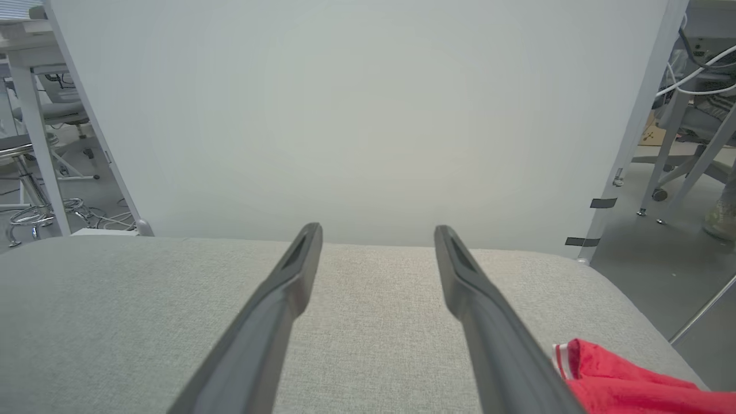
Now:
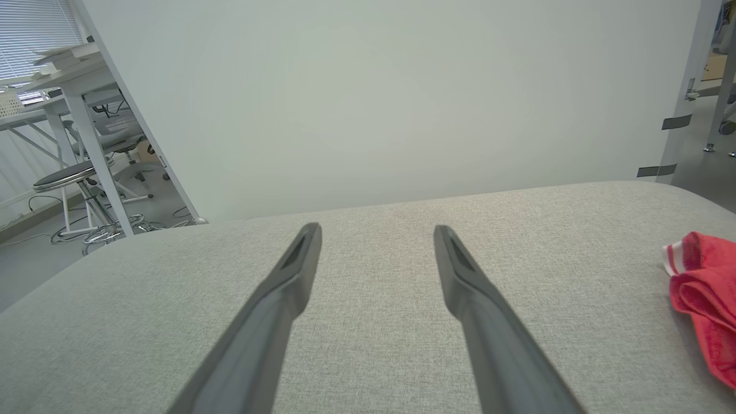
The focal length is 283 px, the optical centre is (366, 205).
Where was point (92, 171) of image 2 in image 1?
[30, 148]
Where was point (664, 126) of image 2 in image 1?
[592, 205]
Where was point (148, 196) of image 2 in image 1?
[94, 177]
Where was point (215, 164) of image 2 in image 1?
[164, 168]
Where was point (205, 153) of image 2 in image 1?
[154, 156]
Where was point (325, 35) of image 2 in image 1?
[293, 66]
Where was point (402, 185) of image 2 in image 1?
[352, 220]
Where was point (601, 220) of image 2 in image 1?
[513, 300]
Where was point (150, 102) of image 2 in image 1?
[101, 94]
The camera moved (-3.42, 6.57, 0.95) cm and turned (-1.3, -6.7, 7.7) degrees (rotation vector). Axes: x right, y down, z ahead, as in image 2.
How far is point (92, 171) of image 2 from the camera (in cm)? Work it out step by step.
Match in image 1: (30, 148)
Lens distortion: too large to triangulate
Depth by eye ≈ 119.7 cm
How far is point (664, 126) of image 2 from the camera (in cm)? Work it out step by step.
Match in image 1: (592, 205)
Lens distortion: too large to triangulate
Depth by eye ≈ 48.3 cm
